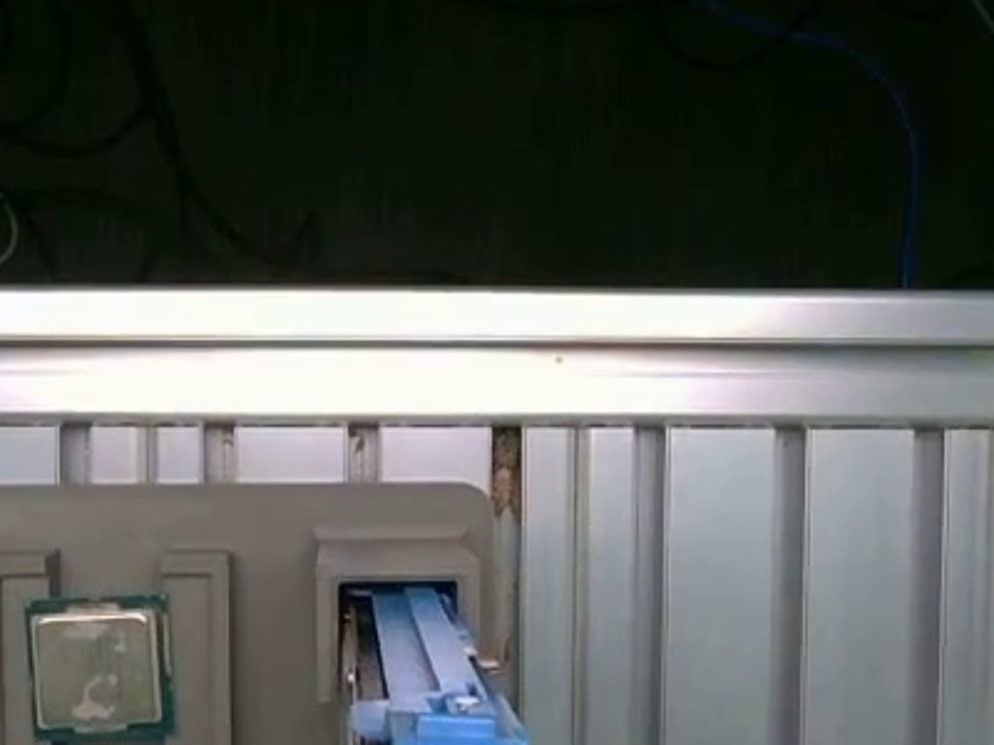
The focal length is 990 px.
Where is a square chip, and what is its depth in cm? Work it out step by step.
Pixel: (100, 649)
Edge pixels: (95, 599), (102, 738)
Size in the image = √((102 - 95)² + (738 - 599)²) = 139 px
True size ≈ 3.7 cm
Distance from the camera = focal length · true size / size in the image = 990 · 3.7 / 139 = 26.4 cm
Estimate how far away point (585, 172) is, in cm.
108.9
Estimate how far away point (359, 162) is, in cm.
108.2
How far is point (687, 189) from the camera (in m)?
1.094
